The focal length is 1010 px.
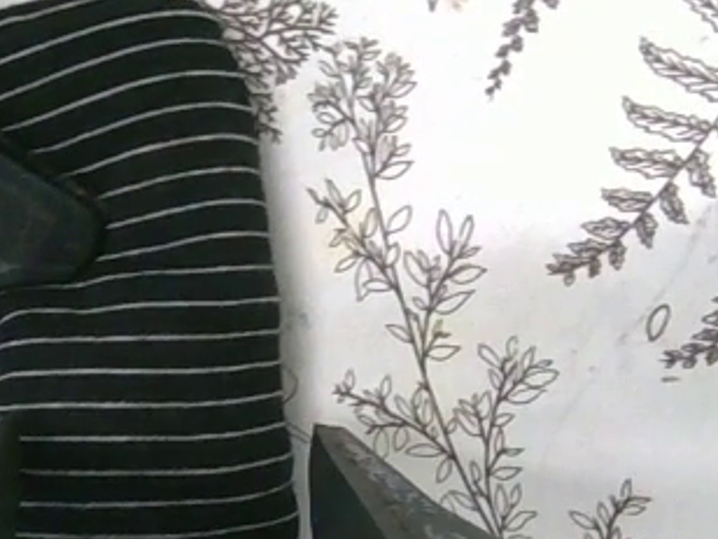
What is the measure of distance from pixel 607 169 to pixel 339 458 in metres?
0.057

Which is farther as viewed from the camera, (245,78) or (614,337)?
(245,78)

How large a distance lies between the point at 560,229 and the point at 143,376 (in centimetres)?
6.8

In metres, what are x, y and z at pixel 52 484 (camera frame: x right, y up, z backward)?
(-0.052, -0.036, -0.163)

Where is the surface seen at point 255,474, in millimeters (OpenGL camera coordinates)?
(-17, -33, -161)

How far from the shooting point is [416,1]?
16.0cm

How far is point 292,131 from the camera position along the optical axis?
169 millimetres

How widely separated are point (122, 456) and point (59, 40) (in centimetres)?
6.8

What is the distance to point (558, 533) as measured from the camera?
0.156 meters

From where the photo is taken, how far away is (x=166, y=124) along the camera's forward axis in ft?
0.519

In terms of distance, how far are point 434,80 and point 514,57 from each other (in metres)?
0.012

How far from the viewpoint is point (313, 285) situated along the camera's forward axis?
16.9cm

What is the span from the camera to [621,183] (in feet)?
0.491

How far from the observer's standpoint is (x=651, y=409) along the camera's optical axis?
0.150m

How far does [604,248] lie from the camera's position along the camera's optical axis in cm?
15.1

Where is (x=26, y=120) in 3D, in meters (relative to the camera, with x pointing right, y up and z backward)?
(-0.054, 0.025, -0.158)

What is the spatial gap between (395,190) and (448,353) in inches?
1.06

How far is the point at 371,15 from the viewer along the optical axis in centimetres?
16.2

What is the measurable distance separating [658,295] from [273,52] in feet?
0.234
